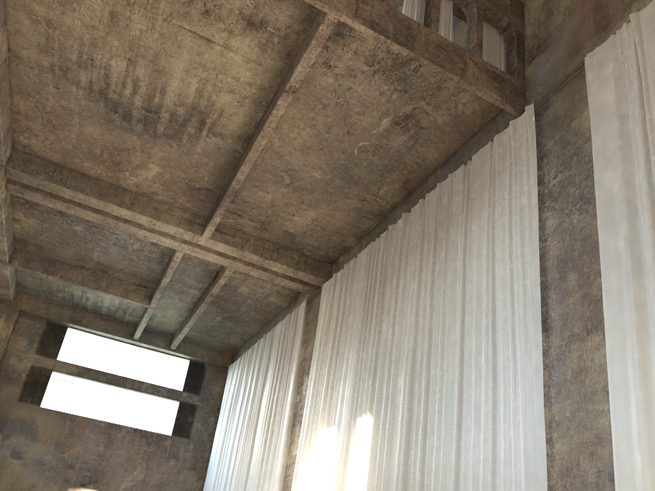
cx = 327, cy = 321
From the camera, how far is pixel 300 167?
1204 centimetres

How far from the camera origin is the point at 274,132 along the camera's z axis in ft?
36.7

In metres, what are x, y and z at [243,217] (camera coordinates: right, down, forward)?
(-2.10, -2.60, 14.06)

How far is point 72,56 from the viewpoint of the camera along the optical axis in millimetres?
10094

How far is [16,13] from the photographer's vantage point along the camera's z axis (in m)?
9.41

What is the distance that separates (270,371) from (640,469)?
42.2 ft

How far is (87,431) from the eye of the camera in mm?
20209

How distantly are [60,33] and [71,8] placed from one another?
650 mm

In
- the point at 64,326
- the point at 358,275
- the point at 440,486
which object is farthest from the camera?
the point at 64,326

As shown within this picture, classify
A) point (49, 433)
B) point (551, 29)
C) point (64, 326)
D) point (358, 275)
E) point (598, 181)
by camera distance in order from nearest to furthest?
point (598, 181)
point (551, 29)
point (358, 275)
point (49, 433)
point (64, 326)

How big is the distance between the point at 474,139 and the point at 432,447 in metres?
5.79

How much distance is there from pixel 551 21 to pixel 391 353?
6.29 metres

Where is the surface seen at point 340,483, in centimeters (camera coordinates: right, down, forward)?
(25, 313, 1083)

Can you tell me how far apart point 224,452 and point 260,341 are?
13.4 ft

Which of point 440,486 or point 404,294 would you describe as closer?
point 440,486

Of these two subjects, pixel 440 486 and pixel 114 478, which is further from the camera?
pixel 114 478

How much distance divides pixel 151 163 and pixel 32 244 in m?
6.57

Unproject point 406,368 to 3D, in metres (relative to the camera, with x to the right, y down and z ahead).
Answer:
(1.40, 0.83, 9.96)

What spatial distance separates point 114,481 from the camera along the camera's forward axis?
20.1 m

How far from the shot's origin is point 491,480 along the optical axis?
7161 millimetres

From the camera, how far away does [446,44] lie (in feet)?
29.2

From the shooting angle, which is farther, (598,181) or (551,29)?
(551,29)

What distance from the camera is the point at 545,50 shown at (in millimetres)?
9270
